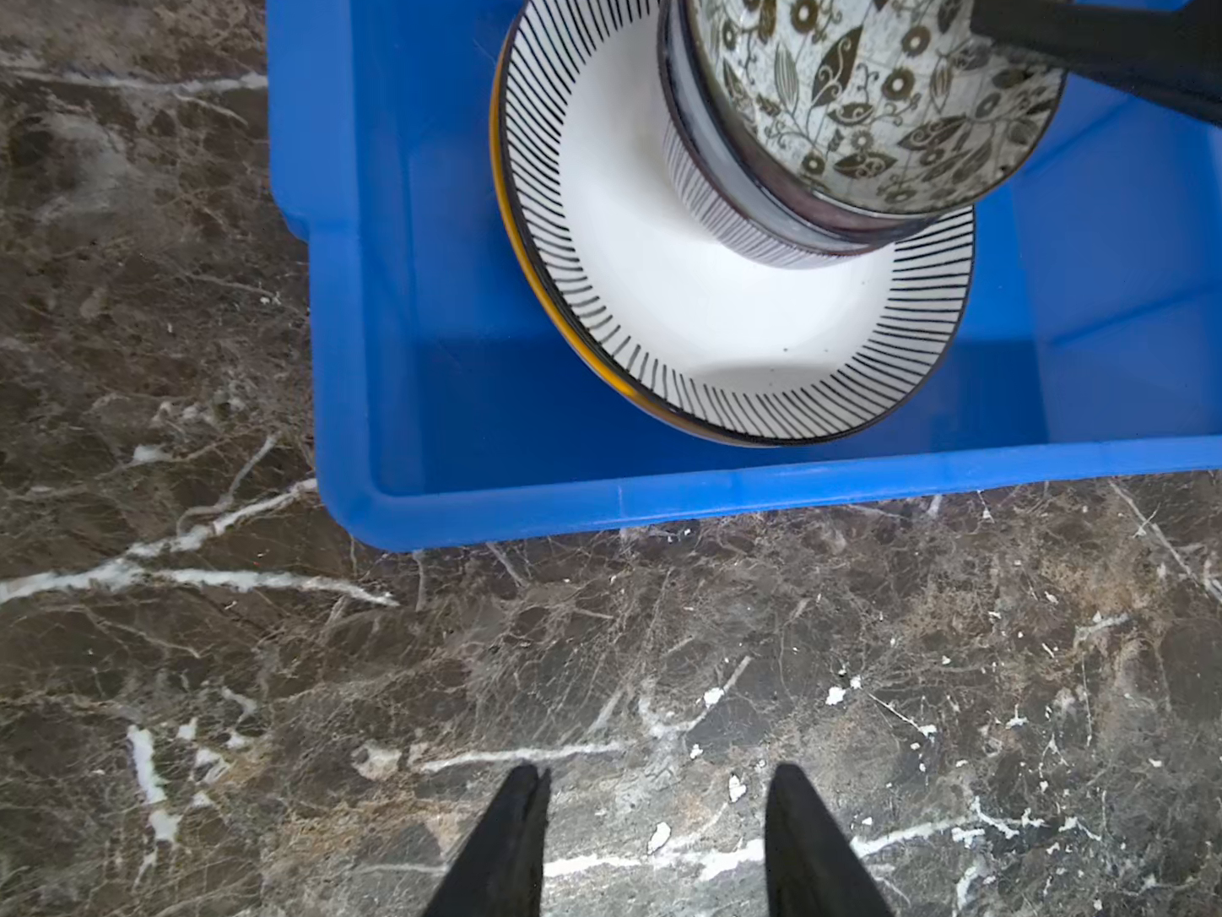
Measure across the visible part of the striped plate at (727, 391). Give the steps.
True size ≈ 18.7 cm
Edges: (497, 71), (915, 391)
Size in the image = √((915 - 497)² + (391 - 71)²) = 526 px
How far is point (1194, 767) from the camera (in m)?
0.339
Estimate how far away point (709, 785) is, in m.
0.254
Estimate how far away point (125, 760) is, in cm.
19.6
